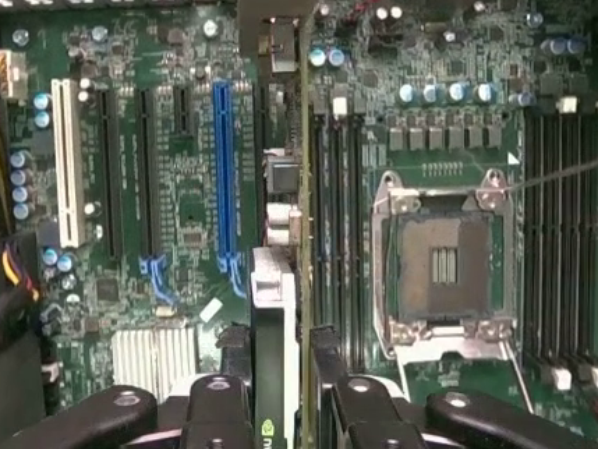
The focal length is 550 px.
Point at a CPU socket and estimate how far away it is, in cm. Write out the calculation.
Pixel: (442, 268)
Edges: (373, 264), (515, 260)
Size in the image = sqrt((515 - 373)^2 + (264 - 260)^2) = 142 px
Physical size: about 7.8 cm
Depth = focal length * physical size / size in the image = 550 * 7.8 / 142 = 30.2 cm
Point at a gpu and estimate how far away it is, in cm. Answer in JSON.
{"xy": [273, 392], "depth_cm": 13.8}
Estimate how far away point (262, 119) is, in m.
0.284
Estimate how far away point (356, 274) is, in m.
0.296
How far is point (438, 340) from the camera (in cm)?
29.2
